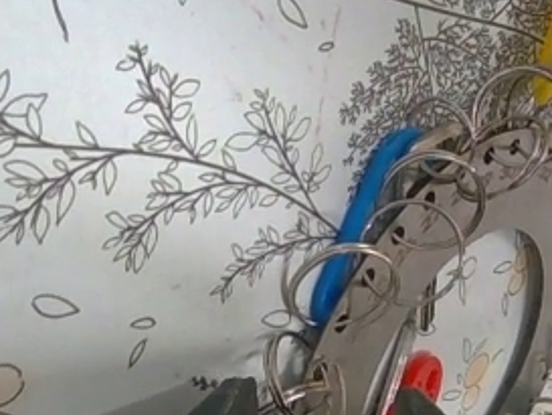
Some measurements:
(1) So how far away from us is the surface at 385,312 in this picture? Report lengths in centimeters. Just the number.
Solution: 17.8
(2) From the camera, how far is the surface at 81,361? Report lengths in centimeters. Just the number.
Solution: 12.8
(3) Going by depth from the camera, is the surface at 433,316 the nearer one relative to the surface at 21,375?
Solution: no
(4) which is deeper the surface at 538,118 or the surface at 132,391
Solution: surface at 538,118
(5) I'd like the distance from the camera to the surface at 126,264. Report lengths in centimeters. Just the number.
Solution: 12.9
